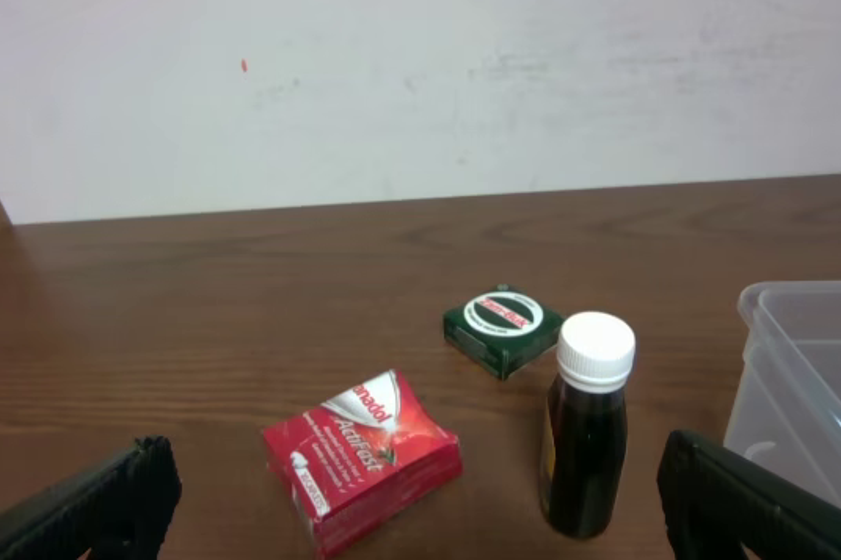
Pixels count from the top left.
Input: To pick up the green box located at x=501, y=327, how wide is it across (cm)? Answer in JSON.
Output: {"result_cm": 6.4}
Input: How much jaw opening does the white ribbed cap located at x=595, y=338 require (cm)? Answer in JSON.
Output: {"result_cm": 2.9}
Input: I'm curious how wide the red box located at x=361, y=452 is. (Unit: cm) Answer in JSON.
Output: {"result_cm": 8.0}
Input: Which is the closer of the two, the green box located at x=501, y=327 or the small dark bottle located at x=584, y=436? Answer in JSON.
Output: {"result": "small dark bottle"}
Input: how far away is the red box located at x=361, y=452 from the camera in this shot
(Unit: cm) Answer in JSON.
Output: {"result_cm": 26.3}
